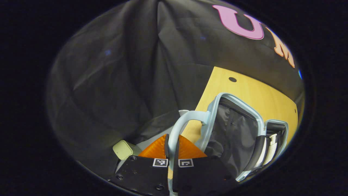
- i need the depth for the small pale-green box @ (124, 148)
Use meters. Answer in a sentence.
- Looking through the camera, the small pale-green box @ (124, 148) is about 0.502 meters away.
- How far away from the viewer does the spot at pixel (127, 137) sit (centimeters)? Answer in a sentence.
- The depth of the spot at pixel (127, 137) is 59.5 centimeters.
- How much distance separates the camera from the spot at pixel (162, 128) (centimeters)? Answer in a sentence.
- From the lens, the spot at pixel (162, 128) is about 95.1 centimeters away.
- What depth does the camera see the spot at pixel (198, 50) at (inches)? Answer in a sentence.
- In this image, the depth of the spot at pixel (198, 50) is roughly 20.1 inches.
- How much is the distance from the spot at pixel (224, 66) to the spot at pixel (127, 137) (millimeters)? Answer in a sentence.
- The spot at pixel (224, 66) and the spot at pixel (127, 137) sit about 993 millimeters from each other.
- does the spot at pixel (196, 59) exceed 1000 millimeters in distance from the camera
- Nope.
